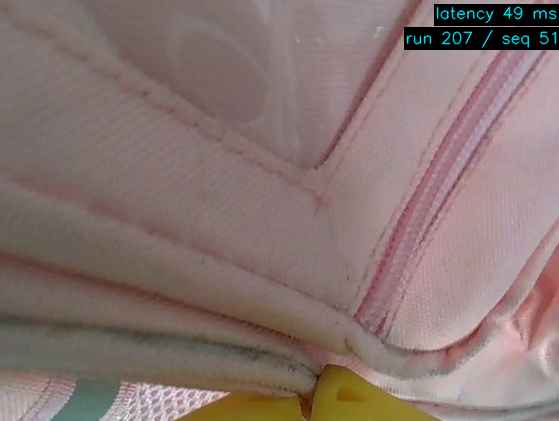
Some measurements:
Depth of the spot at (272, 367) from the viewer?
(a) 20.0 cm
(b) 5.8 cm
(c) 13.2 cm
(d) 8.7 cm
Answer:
d
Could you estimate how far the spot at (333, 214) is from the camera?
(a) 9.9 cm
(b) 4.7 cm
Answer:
a
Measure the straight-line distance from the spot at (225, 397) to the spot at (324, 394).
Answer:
1.6 cm
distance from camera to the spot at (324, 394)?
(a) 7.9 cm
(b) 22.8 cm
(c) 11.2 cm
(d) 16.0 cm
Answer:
a
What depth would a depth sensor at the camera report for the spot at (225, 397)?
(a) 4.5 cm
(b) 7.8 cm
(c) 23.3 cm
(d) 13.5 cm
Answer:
b
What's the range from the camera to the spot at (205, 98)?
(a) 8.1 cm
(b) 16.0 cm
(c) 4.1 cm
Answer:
a
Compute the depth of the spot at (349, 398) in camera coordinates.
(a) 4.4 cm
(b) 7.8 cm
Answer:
b
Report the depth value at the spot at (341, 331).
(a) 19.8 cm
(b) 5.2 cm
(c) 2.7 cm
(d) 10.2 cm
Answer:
d
